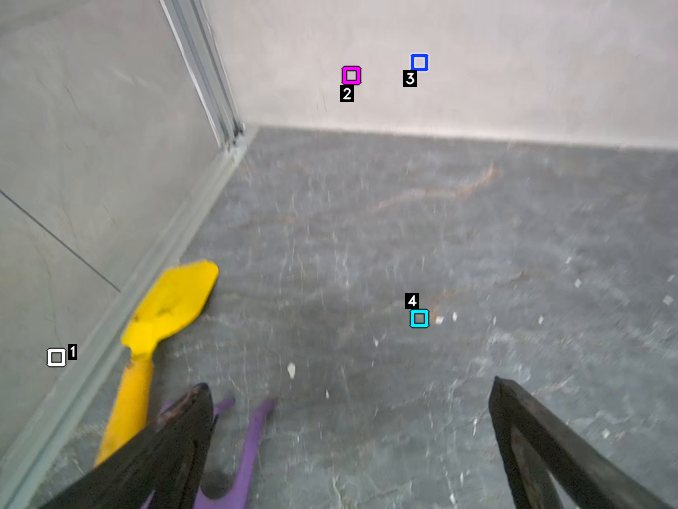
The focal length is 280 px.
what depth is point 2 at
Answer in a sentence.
The depth is 39.8 cm.
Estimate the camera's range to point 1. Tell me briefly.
28.8 cm or so.
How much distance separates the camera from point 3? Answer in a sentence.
It's 36.6 cm away.
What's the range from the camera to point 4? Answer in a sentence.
Point 4 sits about 24.9 cm away.
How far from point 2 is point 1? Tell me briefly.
Around 44.9 cm.
